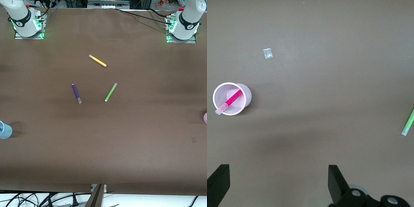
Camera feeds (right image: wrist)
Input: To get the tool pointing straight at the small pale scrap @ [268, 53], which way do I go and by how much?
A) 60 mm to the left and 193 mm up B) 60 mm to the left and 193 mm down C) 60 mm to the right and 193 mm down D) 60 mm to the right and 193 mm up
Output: A) 60 mm to the left and 193 mm up
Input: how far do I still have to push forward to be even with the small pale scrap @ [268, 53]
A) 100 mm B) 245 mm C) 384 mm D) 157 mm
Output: C) 384 mm
